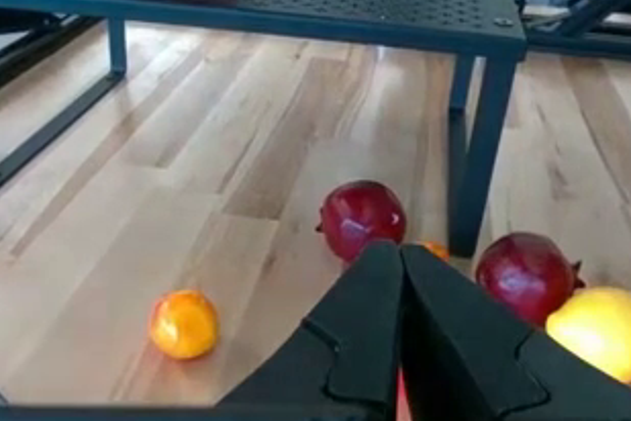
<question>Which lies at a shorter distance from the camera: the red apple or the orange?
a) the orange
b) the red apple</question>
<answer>a</answer>
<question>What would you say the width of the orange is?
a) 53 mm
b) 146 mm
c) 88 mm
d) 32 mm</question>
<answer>d</answer>
